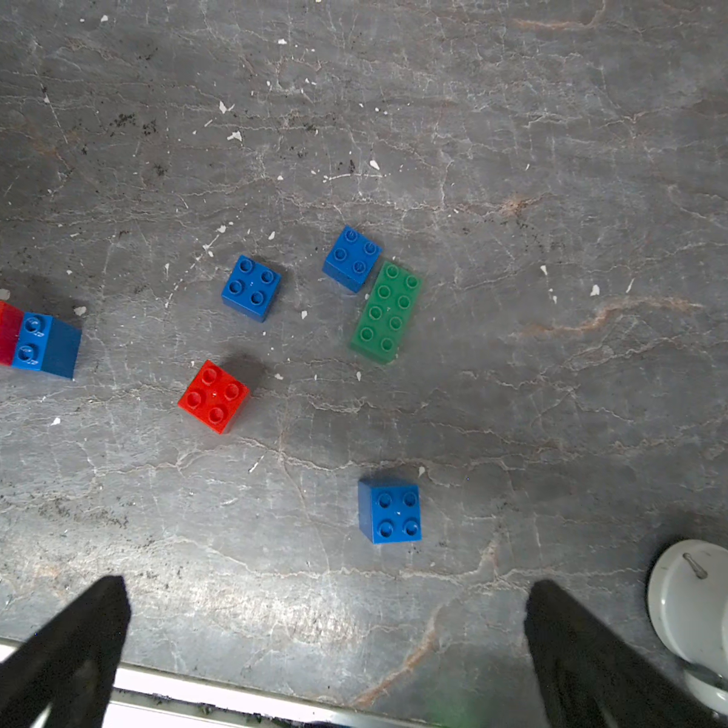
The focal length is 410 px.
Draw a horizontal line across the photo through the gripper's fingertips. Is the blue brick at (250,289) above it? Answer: Yes.
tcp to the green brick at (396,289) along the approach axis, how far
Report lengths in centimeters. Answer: 22.6 cm from the fingertips.
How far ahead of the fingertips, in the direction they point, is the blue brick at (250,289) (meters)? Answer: The blue brick at (250,289): 0.212 m.
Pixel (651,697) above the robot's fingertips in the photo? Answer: No.
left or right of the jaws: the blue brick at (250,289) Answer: Left for the blue brick at (250,289).
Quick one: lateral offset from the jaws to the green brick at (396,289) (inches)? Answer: Roughly 1.7 in to the right.
